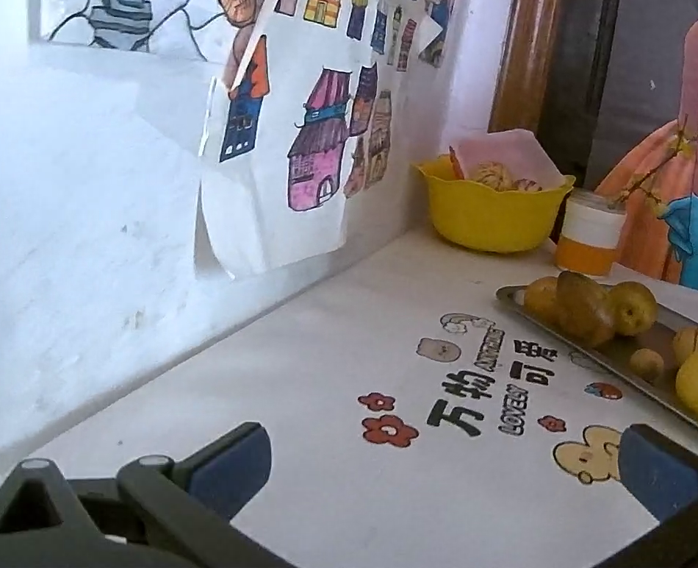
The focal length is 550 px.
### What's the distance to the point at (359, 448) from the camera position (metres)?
Its depth is about 0.268 m.

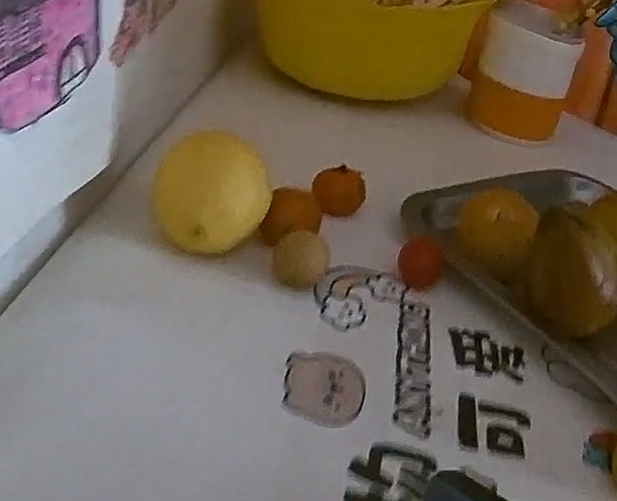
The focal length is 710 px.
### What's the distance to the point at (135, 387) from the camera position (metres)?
Its depth is about 0.248 m.

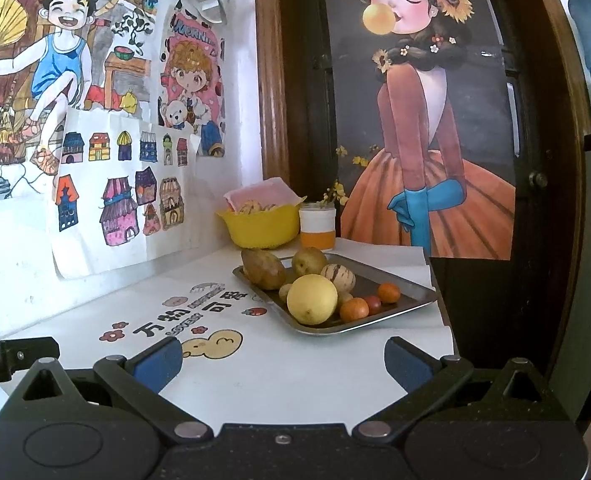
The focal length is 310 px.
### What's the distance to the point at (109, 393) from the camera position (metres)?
Its depth is about 0.063 m.

